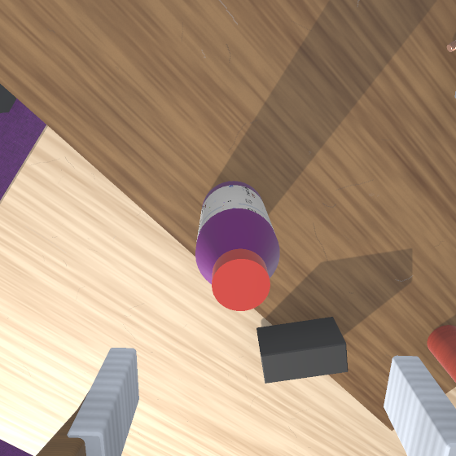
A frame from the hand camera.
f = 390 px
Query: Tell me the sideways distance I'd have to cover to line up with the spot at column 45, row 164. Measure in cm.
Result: 15.8 cm left
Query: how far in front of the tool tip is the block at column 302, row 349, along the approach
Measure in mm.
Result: 181 mm
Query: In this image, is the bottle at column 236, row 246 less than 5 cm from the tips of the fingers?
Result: No
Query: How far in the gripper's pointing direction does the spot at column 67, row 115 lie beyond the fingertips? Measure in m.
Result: 0.211 m
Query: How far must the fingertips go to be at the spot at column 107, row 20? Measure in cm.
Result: 26.5 cm
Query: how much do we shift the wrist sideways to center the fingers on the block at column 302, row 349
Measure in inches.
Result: 1.9 in right
